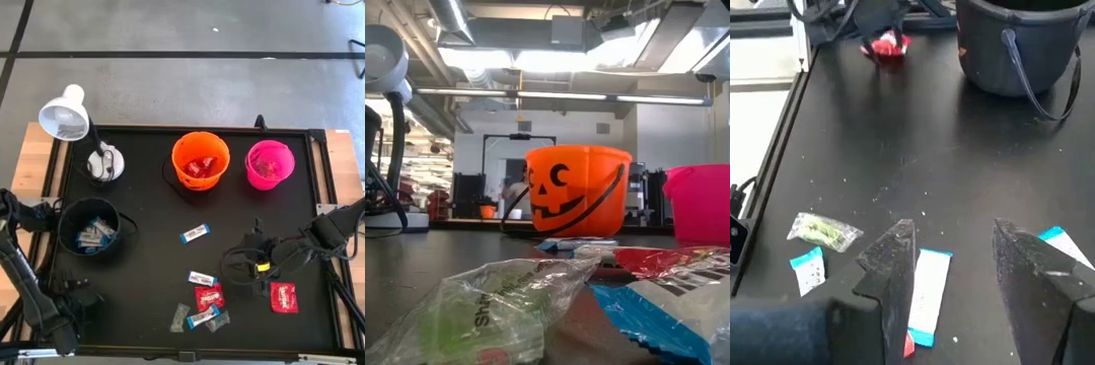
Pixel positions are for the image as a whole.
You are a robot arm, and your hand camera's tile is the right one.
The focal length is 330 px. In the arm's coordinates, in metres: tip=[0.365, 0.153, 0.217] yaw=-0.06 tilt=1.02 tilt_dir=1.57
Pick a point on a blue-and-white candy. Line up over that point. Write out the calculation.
Blue-and-white candy: pixel (929, 284)
Spot straight below the gripper: (962, 357)
Offset right in the picture: about -0.026 m
Offset up in the picture: about 0.060 m
Picture right, in the arm's axes = (cos(yaw), sin(yaw)) = (cos(-0.06), sin(-0.06)) = (0.998, -0.060)
Picture up, in the arm's axes = (-sin(yaw), cos(yaw)) = (0.060, 0.998)
Move = offset right * picture right + offset up * picture up = -0.026 * (0.998, -0.060) + 0.060 * (0.060, 0.998) = (-0.022, 0.061) m
New position = tip + move = (0.365, 0.153) + (-0.022, 0.061) = (0.343, 0.214) m
Length of the move = sqrt((-0.022)^2 + 0.061^2) = 0.065 m
Lined up before moving (within 0.02 m)? 0.065 >= 0.02, so no
